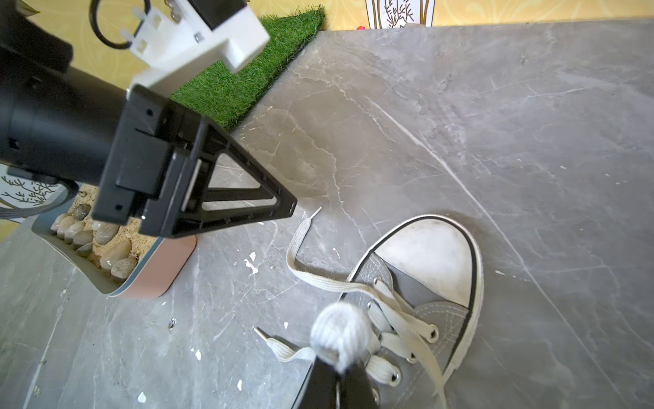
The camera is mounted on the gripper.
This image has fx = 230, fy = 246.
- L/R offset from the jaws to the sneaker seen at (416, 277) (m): right 0.055
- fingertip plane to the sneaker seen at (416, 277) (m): 0.058
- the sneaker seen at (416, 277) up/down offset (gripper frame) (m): down 0.023
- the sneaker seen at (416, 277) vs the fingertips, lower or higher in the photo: higher
